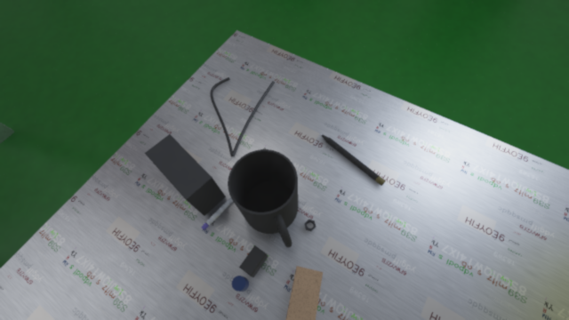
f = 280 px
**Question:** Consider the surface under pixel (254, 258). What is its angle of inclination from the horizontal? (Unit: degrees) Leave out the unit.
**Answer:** 0

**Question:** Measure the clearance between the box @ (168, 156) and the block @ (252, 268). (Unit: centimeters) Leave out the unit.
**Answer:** 10

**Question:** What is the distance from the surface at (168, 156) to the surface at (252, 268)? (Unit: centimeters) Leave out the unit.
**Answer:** 20

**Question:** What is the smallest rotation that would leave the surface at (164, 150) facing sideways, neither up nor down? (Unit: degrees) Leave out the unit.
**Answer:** 90

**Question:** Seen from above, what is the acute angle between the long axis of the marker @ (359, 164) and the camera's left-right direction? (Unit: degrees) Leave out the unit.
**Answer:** 45

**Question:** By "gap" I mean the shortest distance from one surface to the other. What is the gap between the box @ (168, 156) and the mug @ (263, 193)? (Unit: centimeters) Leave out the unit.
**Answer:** 3

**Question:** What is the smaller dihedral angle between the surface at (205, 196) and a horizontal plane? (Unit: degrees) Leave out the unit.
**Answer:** 90

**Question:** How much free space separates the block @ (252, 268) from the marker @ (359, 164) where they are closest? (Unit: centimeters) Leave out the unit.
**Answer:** 21

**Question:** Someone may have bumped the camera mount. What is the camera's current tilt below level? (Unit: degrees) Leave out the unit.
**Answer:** 63

